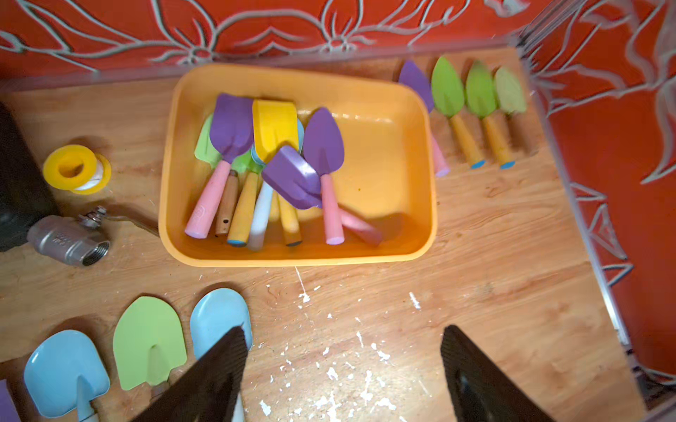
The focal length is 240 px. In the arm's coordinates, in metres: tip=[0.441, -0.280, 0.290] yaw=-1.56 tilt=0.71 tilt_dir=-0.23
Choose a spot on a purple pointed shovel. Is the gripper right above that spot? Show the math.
Purple pointed shovel: at (325, 153)
Spot straight below the gripper: (306, 279)
Offset right in the picture ≈ 0.022 m
Offset up in the picture ≈ 0.181 m
Picture right, in the arm's axes = (cos(yaw), sin(yaw)) = (cos(-1.56), sin(-1.56)) = (0.011, -1.000)
Picture up, in the arm's axes = (-sin(yaw), cos(yaw)) = (1.000, 0.011)
Move = offset right × picture right + offset up × picture up = 0.022 × (0.011, -1.000) + 0.181 × (1.000, 0.011) = (0.181, -0.020) m
New position = tip + move = (0.441, -0.280) + (0.181, -0.020) = (0.622, -0.300) m
Length of the move = √(0.181² + (-0.020)²) = 0.182 m
Lined up (within 0.02 m)? 0.182 ≥ 0.02, so no
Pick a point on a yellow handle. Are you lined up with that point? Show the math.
Yellow handle: at (468, 145)
Spot straight below the gripper: (306, 279)
Offset right in the picture ≈ 0.282 m
Offset up in the picture ≈ 0.216 m
Picture right, in the arm's axes = (cos(yaw), sin(yaw)) = (cos(-1.56), sin(-1.56)) = (0.011, -1.000)
Picture up, in the arm's axes = (-sin(yaw), cos(yaw)) = (1.000, 0.011)
Move = offset right × picture right + offset up × picture up = 0.282 × (0.011, -1.000) + 0.216 × (1.000, 0.011) = (0.219, -0.280) m
New position = tip + move = (0.441, -0.280) + (0.219, -0.280) = (0.660, -0.560) m
Length of the move = √(0.219² + (-0.280)²) = 0.355 m
Lined up (within 0.02 m)? 0.355 ≥ 0.02, so no
